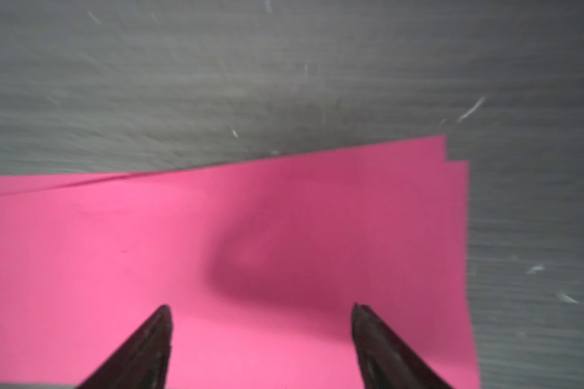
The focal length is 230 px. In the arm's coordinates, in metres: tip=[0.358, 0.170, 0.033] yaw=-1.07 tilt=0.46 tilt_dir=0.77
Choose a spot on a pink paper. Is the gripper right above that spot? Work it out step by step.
Pink paper: at (256, 244)
Going straight down, the gripper lands at: (276, 291)
Error right in the picture: about -0.010 m
Error up in the picture: about 0.021 m
Picture right, in the arm's axes = (cos(yaw), sin(yaw)) = (cos(-1.07), sin(-1.07)) = (0.480, -0.877)
Picture up, in the arm's axes = (-sin(yaw), cos(yaw)) = (0.877, 0.480)
Move = error right * picture right + error up * picture up = -0.010 * (0.480, -0.877) + 0.021 * (0.877, 0.480) = (0.014, 0.019) m
New position = tip + move = (0.358, 0.170) + (0.014, 0.019) = (0.372, 0.189) m
Distance to move = sqrt(0.014^2 + 0.019^2) = 0.024 m
Lined up (within 0.02 m)? 0.024 >= 0.02, so no
